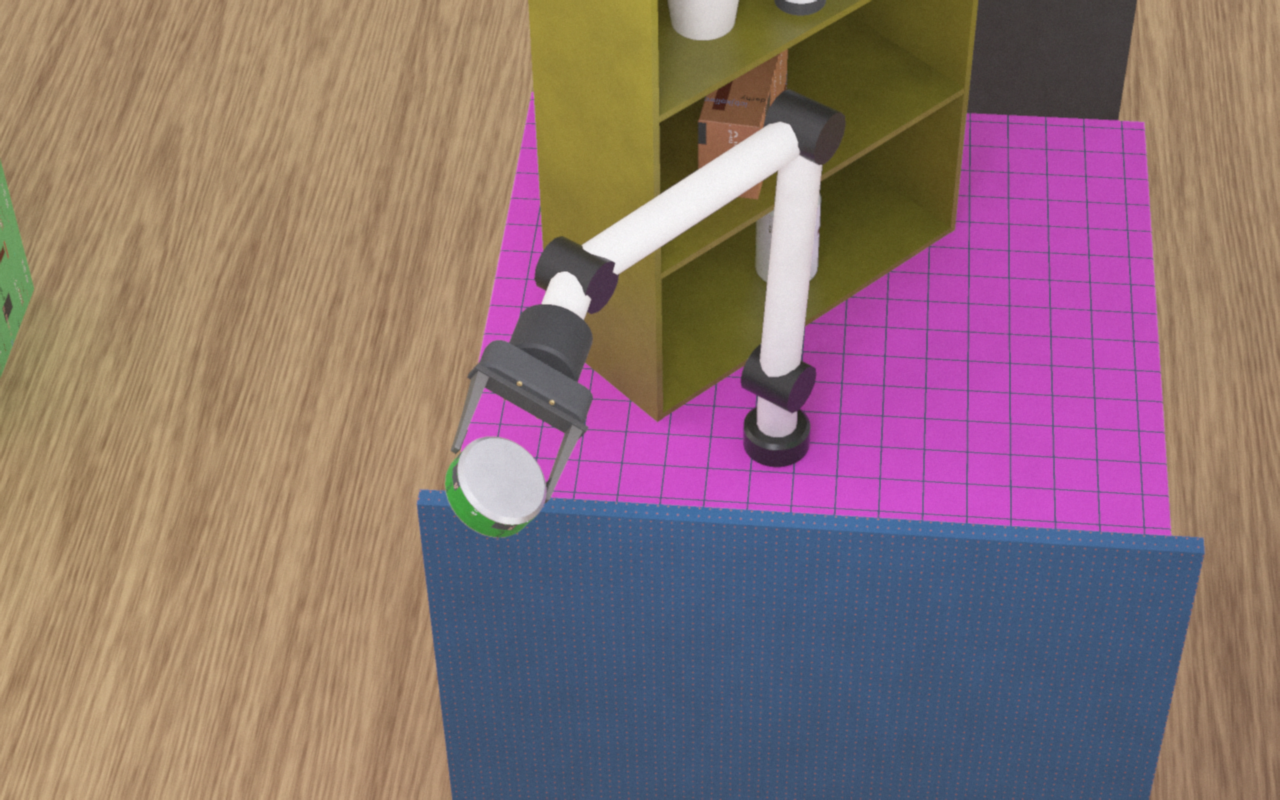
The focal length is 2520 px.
The can near 495,487 is at a depth of 7.1 ft.
As for the surface at 729,750 and the surface at 6,477, the farther away is the surface at 6,477.
The 3D distance between the can near 495,487 and the surface at 409,599 comes to 5.0 ft.
The surface at 989,107 appears at a camera distance of 11.3 ft.
Looking through the camera, the surface at 601,258 is about 7.7 ft away.
In the depth comparison of the surface at 527,205 and the surface at 409,599, the closer one is the surface at 527,205.
The surface at 601,258 and the surface at 86,264 sit about 6.7 ft from each other.
The depth of the surface at 86,264 is 13.7 ft.
